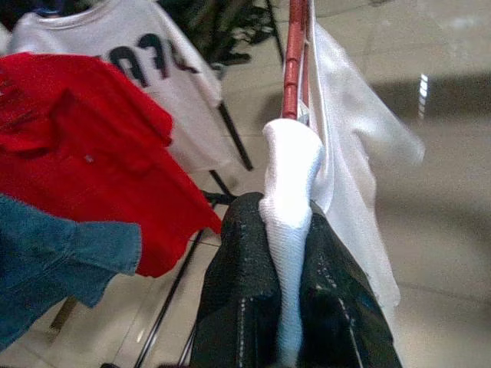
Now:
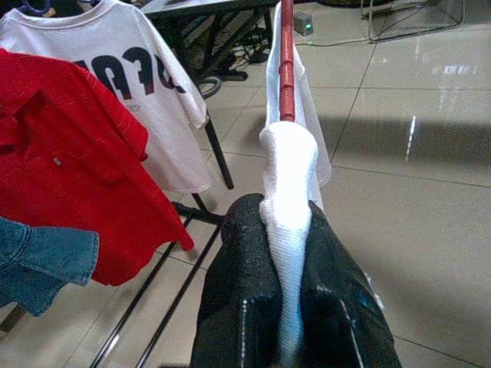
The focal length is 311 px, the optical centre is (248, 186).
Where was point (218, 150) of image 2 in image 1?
[234, 133]
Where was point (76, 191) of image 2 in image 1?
[109, 185]
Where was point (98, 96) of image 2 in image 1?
[121, 87]
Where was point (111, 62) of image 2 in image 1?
[127, 52]
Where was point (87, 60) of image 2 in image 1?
[103, 54]
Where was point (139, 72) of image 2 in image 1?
[154, 58]
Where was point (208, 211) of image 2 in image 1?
[230, 193]
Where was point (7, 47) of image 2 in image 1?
[29, 50]
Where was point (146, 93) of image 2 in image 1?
[163, 78]
